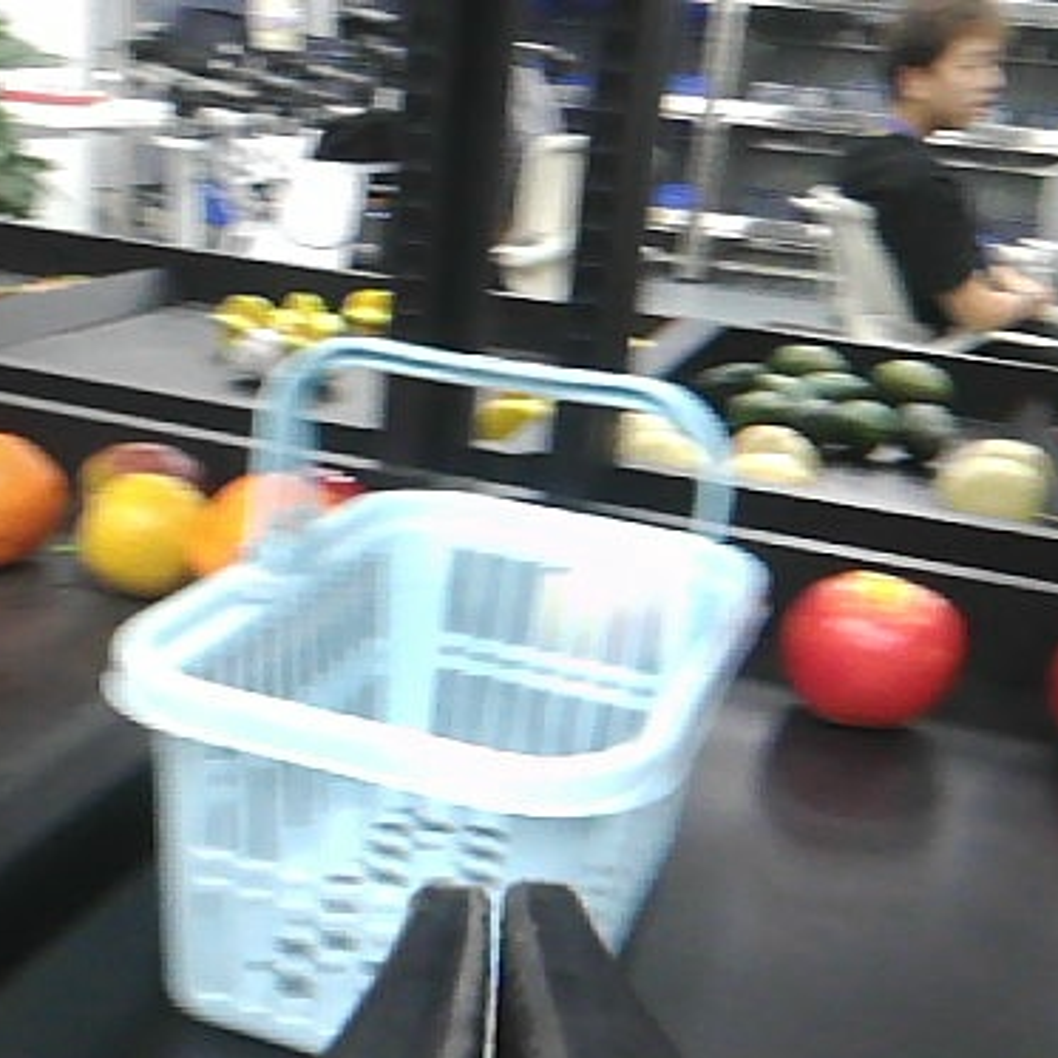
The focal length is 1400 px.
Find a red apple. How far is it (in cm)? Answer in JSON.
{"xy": [875, 645], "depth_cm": 81.8}
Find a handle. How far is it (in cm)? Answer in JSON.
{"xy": [293, 384], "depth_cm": 57.7}
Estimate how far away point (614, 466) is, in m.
1.080
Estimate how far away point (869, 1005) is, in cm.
59.7
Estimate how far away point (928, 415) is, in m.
1.454
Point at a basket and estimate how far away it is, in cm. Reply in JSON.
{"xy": [458, 687], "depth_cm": 72.4}
